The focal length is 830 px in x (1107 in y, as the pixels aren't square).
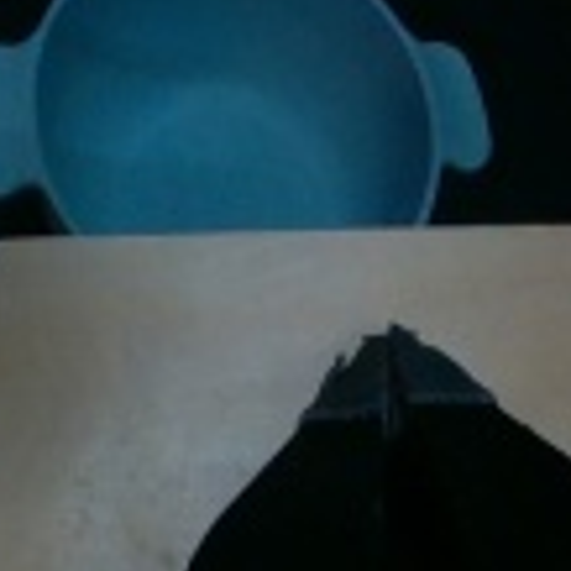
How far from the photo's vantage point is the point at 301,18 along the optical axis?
1.166 feet

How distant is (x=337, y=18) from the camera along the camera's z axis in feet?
1.15

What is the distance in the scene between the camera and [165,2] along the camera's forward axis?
0.35 meters

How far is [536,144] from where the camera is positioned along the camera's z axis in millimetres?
404

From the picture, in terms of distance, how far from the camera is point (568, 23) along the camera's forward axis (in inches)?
17.63

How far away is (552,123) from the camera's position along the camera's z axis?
1.353 feet

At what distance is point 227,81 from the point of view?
14.57 inches

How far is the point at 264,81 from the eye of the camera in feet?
1.20
